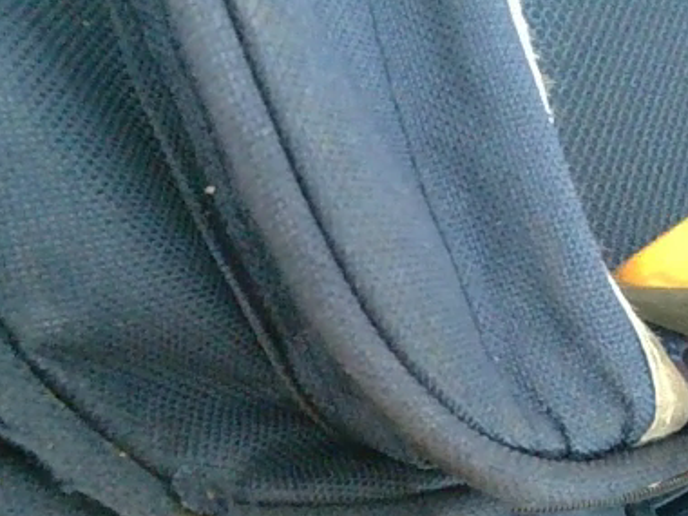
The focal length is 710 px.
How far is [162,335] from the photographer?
7.8cm

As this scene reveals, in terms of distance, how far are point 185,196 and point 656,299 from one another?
2.45 inches

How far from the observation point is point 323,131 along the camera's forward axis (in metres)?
0.068

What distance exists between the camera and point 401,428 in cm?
7.1

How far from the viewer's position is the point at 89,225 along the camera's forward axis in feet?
0.247

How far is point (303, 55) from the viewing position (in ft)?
0.222

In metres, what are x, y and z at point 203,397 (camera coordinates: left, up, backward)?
(0.016, -0.016, -0.080)

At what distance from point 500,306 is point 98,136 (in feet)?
0.158

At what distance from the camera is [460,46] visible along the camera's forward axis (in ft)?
0.262

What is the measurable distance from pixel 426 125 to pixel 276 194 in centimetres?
2.3

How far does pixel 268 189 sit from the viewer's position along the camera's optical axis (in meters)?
0.066

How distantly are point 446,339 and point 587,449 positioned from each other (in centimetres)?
2.4

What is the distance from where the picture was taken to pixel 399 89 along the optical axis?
0.080 m

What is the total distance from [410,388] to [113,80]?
0.149 feet

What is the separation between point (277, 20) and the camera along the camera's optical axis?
0.218ft

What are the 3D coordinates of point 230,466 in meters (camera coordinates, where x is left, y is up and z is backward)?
(0.013, -0.023, -0.078)

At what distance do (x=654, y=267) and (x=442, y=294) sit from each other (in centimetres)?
3.6

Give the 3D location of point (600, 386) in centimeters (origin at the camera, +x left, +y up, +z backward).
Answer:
(-3.0, -1.5, -8.2)
